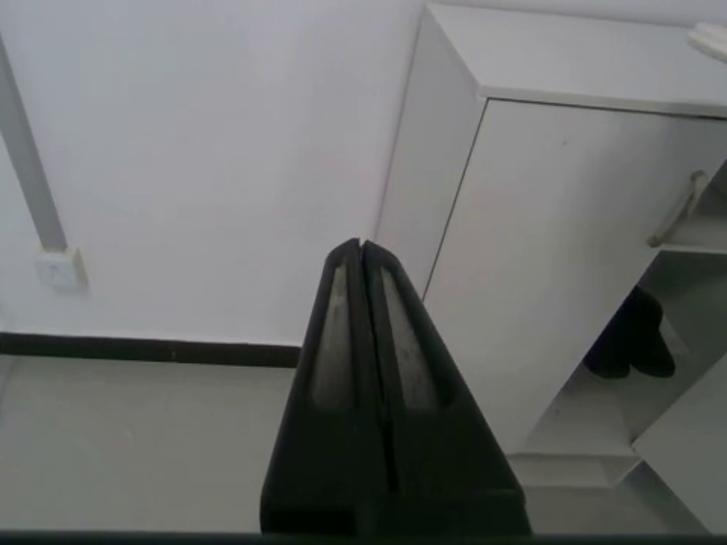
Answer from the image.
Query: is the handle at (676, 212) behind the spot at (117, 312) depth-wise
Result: no
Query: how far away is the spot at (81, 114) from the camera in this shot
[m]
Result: ~0.620 m
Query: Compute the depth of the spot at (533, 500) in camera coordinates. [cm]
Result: ~88.8 cm
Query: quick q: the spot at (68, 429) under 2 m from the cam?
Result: yes
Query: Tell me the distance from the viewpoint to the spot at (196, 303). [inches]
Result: ~34.1 in
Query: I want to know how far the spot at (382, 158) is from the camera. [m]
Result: ~0.706 m
